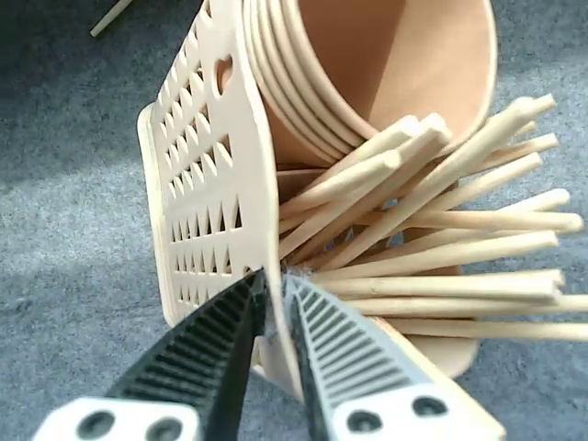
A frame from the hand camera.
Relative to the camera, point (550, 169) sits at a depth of 26.1 centimeters.
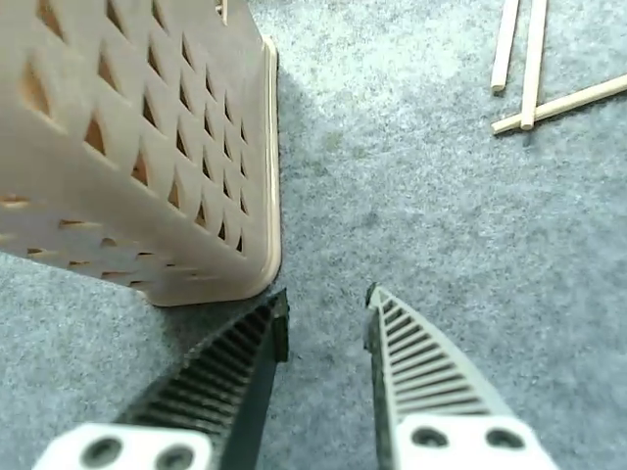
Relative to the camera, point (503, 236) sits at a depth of 17.5 centimeters.
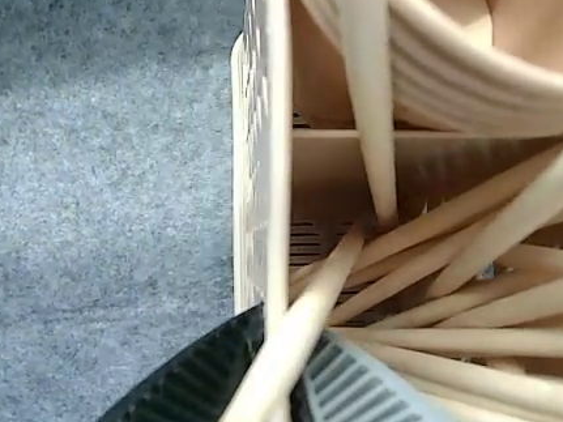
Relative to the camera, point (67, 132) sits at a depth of 27.7 centimeters.
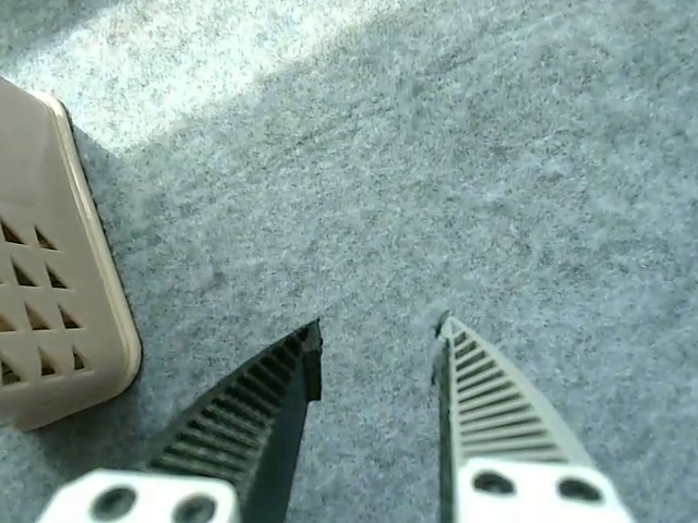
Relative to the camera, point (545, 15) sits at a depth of 20.0 centimeters.
